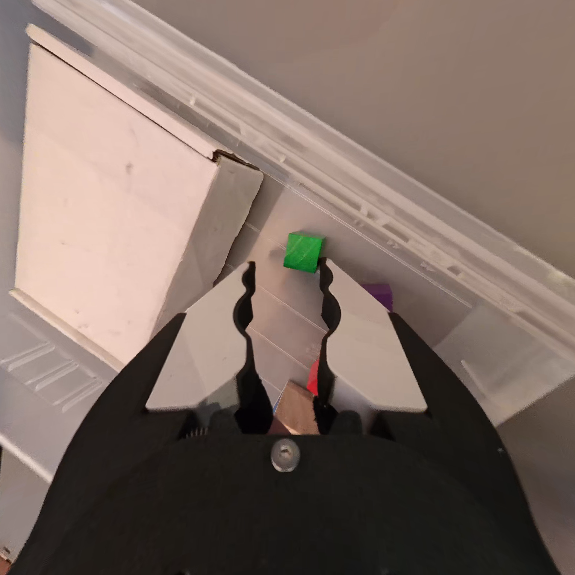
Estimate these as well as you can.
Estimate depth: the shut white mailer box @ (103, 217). About 5.1 inches.
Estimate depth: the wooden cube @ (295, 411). About 6.7 inches.
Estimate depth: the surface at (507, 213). About 5.0 inches.
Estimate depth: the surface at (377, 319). About 3.5 inches.
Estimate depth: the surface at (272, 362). About 7.6 inches.
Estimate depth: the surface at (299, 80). About 5.3 inches.
